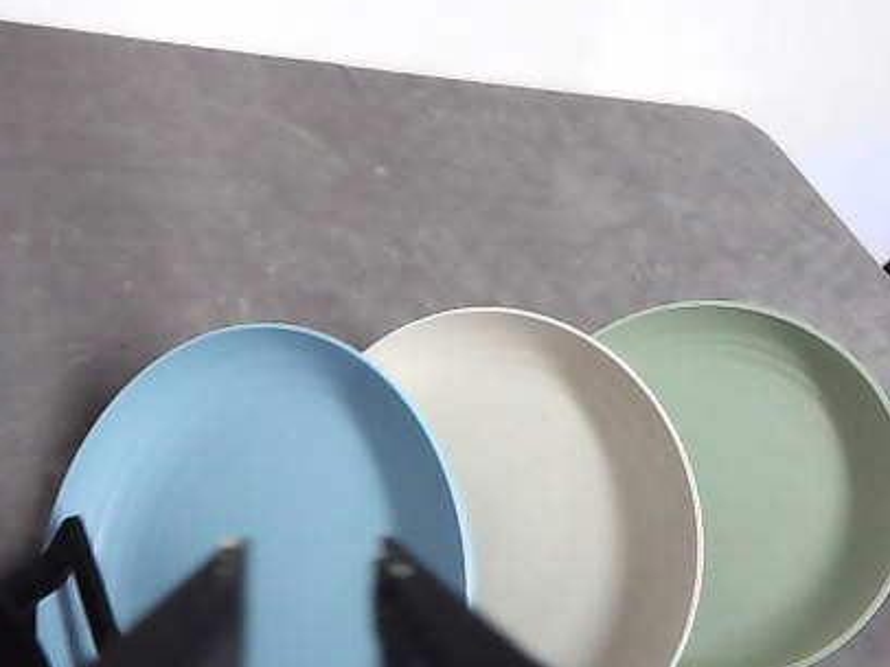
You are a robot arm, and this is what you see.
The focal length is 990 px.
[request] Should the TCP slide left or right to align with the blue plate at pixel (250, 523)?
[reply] Left.
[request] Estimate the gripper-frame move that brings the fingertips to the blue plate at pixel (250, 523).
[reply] Left by 0.025 m, down by 0.130 m, forward by 0.245 m.
